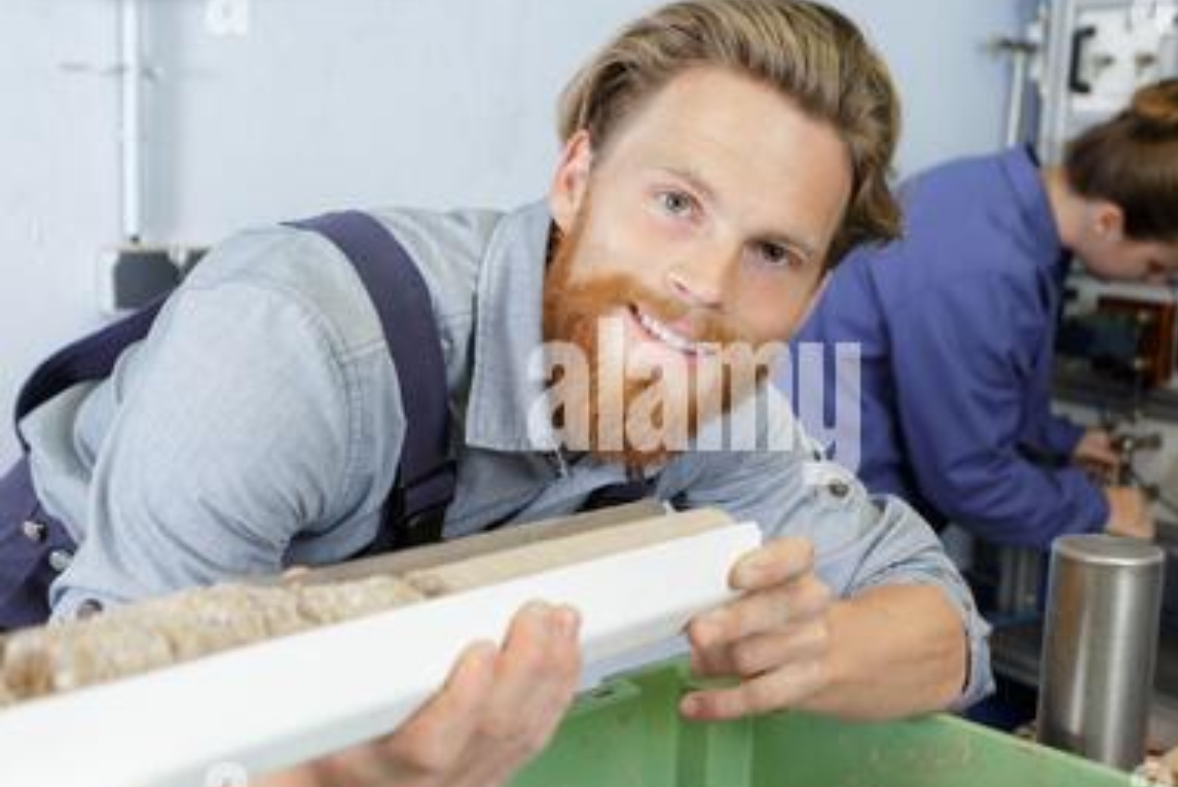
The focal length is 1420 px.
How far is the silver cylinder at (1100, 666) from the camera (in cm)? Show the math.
Edges: (1110, 535), (1087, 759)
Real size ≈ 15.4 cm
Size in the image = √((1110 - 1087)² + (759 - 535)²) = 225 px
Distance = focal length × real size / size in the image = 1420 × 15.4 / 225 = 97.2 cm
